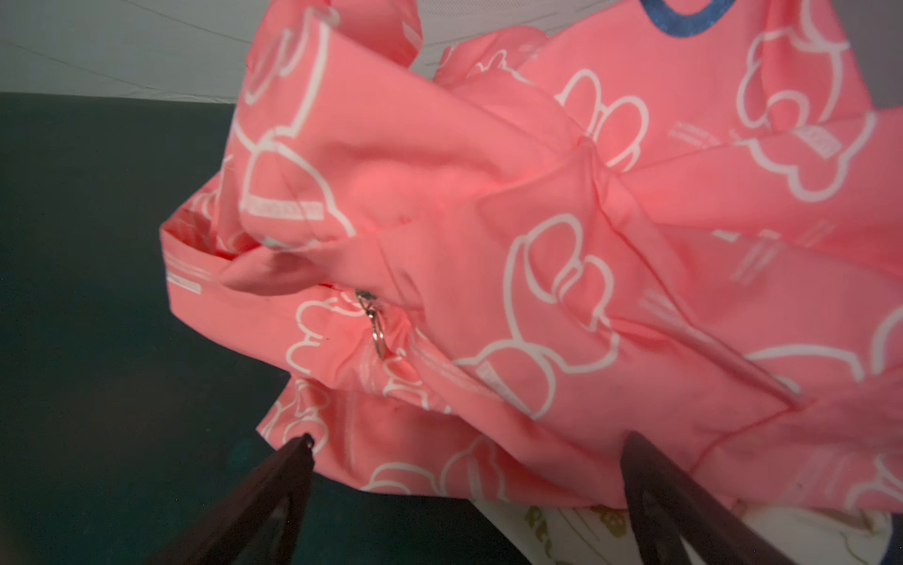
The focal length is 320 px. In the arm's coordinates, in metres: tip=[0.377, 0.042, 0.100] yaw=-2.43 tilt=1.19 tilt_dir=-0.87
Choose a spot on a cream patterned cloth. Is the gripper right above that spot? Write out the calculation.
Cream patterned cloth: at (562, 533)
Going straight down, the gripper lands at: (451, 491)
Offset right in the image ≈ 0.046 m
Offset up in the image ≈ -0.013 m
Image right, in the arm's axes = (cos(yaw), sin(yaw)) = (cos(-2.43), sin(-2.43)) = (-0.757, -0.653)
Image up, in the arm's axes = (-sin(yaw), cos(yaw)) = (0.653, -0.757)
Move = offset right * image right + offset up * image up = 0.046 * (-0.757, -0.653) + (-0.013) * (0.653, -0.757) = (-0.043, -0.020) m
Goal = tip + move = (0.377, 0.042) + (-0.043, -0.020) = (0.334, 0.022) m
Distance to move = sqrt((-0.043)^2 + (-0.020)^2) = 0.047 m
Lined up (within 0.02 m)? 0.047 >= 0.02, so no
